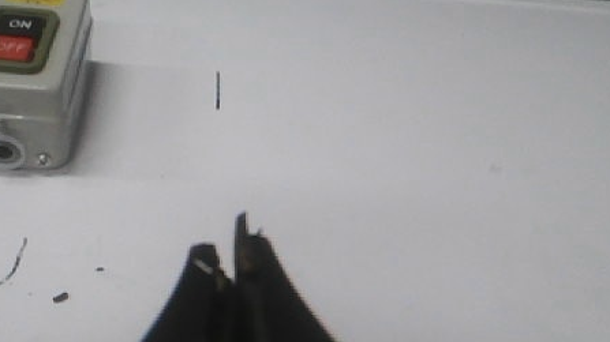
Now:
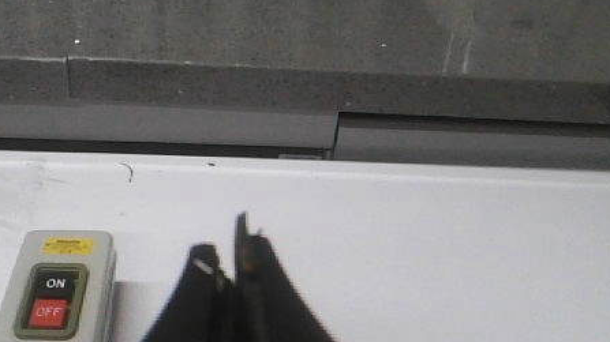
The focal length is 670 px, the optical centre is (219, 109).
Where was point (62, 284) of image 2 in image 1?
[27, 25]
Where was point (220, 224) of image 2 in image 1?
[210, 20]
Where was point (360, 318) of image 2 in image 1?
[365, 107]
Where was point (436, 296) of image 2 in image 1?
[448, 92]
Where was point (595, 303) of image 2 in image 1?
out of view
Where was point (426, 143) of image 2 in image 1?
out of view
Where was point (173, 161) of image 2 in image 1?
out of view
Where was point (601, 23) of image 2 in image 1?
out of view
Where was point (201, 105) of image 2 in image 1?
out of view
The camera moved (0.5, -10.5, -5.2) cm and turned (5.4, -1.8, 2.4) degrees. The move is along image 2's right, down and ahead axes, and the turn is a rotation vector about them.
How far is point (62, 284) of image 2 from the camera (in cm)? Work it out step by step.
Same point in image 1: (27, 25)
Lens distortion: small
Without the rotation = (27, 25) rotated by (-5.4, 1.8, -2.4) degrees = (49, 97)
Parallax in y = 97 − 284 = -187 px
Pixels from centre = 97 − 109 = -12 px
Depth = (focal length × move down − pixels from centre × move ahead) ÷ parallax = (670 × (-10.5) − (-12) × (-5.2)) ÷ (-187) = (-7035 − 62.4) ÷ (-187) = -7097.4 ÷ (-187) = 38.0 cm
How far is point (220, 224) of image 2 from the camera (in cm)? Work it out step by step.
Same point in image 1: (210, 20)
Lens distortion: small
Without the rotation = (210, 20) rotated by (-5.4, 1.8, -2.4) degrees = (229, 84)
Parallax in y = 84 − 224 = -140 px
Pixels from centre = 84 − 109 = -25 px
Depth = (focal length × move down − pixels from centre × move ahead) ÷ parallax = (670 × (-10.5) − (-25) × (-5.2)) ÷ (-140) = (-7035 − 130) ÷ (-140) = -7165 ÷ (-140) = 51.2 cm
